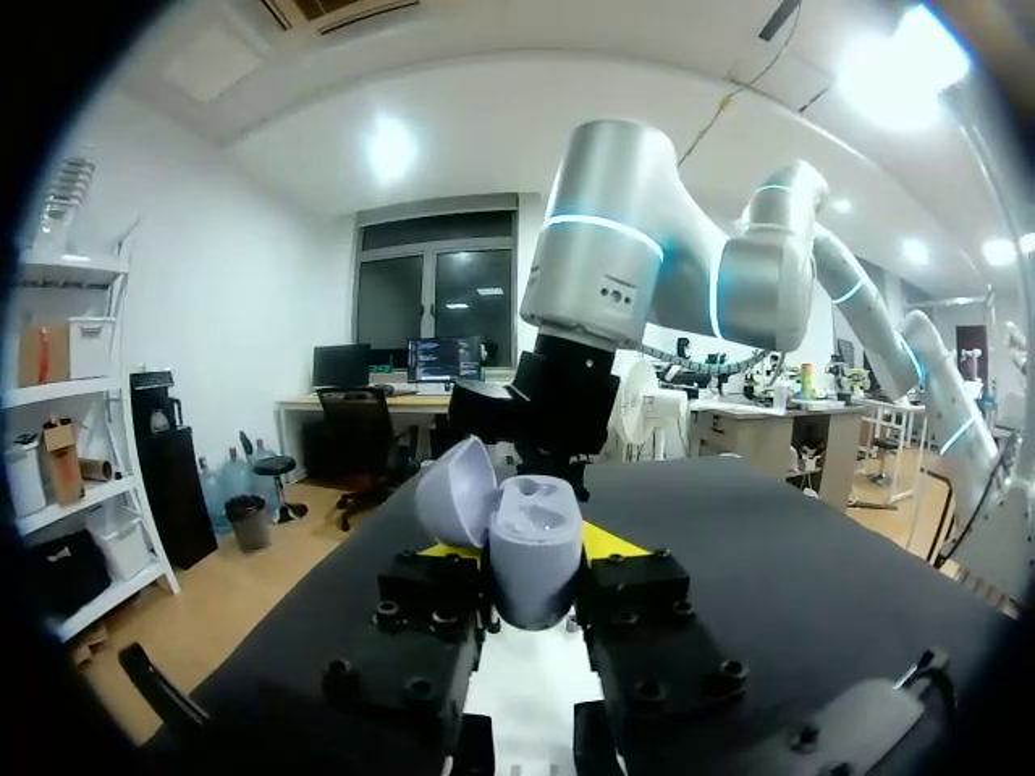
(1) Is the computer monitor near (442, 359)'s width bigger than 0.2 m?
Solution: Yes.
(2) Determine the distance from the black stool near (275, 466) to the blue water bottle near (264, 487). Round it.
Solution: About 0.23 m.
